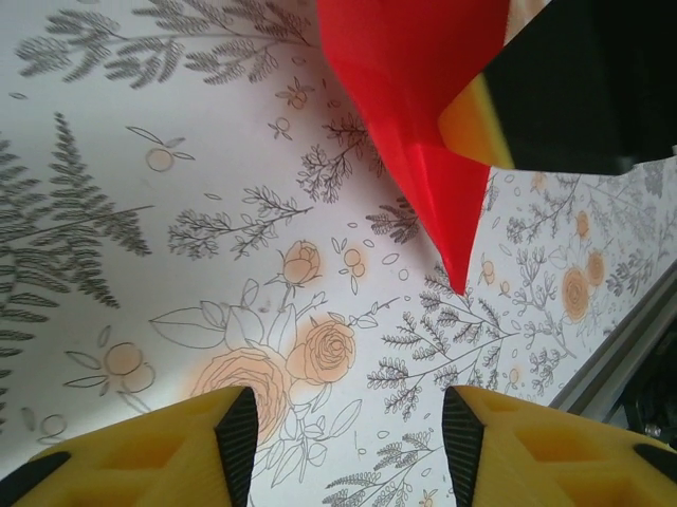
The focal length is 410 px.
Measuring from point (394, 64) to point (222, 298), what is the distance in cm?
10.5

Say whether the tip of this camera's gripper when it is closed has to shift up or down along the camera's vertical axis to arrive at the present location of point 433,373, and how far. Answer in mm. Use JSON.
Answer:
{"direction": "down", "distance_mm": 27}

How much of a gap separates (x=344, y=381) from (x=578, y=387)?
0.21 metres

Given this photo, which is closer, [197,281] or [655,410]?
[197,281]

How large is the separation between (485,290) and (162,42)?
0.656ft

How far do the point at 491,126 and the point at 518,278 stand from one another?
0.503ft

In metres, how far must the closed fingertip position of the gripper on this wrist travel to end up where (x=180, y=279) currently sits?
0.08

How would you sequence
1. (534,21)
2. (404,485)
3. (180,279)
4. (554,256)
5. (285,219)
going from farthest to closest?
(554,256) > (404,485) > (285,219) > (180,279) > (534,21)

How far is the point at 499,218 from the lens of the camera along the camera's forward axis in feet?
0.83

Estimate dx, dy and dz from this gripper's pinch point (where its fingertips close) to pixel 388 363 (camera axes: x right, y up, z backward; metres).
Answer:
(0.020, -0.017, -0.100)

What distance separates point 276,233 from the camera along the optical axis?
164 mm

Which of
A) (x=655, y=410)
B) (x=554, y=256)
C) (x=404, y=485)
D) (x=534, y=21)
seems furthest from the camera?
(x=655, y=410)

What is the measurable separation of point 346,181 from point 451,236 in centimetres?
5.3

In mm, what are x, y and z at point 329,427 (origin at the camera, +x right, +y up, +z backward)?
(-5, -73, -173)

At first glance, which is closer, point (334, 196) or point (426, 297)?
point (334, 196)

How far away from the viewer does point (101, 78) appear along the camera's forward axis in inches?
5.18

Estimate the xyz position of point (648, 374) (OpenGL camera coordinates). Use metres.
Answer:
(0.271, -0.107, -0.361)

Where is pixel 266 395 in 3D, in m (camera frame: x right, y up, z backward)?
(-0.029, -0.054, -0.157)

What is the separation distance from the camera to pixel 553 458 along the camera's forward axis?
71mm

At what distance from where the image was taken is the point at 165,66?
0.471 feet

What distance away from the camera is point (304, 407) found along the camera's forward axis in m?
0.17

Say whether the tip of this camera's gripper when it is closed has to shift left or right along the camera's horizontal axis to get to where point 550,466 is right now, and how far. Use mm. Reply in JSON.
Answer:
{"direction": "right", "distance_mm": 28}

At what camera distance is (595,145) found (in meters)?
0.12

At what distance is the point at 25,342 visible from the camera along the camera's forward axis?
0.12 meters

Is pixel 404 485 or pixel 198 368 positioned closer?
pixel 198 368

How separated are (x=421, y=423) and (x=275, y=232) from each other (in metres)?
0.12

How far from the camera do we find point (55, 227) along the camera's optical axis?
0.12 meters
